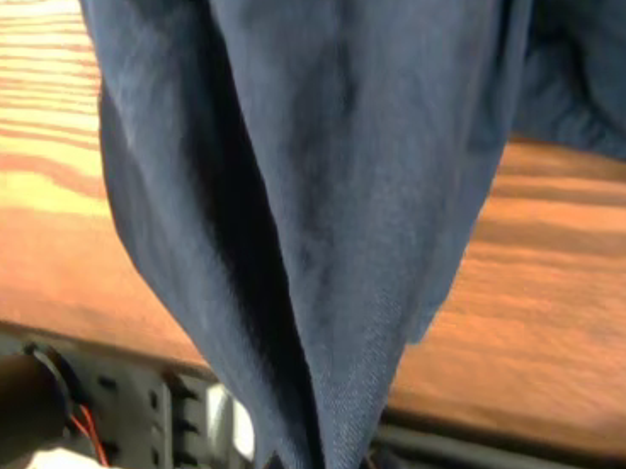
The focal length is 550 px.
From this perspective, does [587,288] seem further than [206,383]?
No

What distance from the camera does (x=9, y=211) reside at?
38.5 cm

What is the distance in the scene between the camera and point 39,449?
0.992ft

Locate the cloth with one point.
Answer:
(334, 170)

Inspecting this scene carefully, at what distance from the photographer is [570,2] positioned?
207mm

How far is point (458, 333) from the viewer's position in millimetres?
253

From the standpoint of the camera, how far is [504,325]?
0.243 meters

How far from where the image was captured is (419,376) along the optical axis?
264 millimetres

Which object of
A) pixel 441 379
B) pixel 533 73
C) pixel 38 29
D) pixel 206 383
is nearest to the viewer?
pixel 533 73

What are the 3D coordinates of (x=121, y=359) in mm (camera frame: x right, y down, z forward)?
(-113, 74, 327)

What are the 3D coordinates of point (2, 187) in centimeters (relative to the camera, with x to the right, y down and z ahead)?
(-21.3, -3.2, 38.5)

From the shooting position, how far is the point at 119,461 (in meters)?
0.322

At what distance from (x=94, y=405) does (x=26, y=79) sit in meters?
0.212

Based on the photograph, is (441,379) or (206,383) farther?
(206,383)

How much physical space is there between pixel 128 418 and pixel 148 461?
27 millimetres

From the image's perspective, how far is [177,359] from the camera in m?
0.331
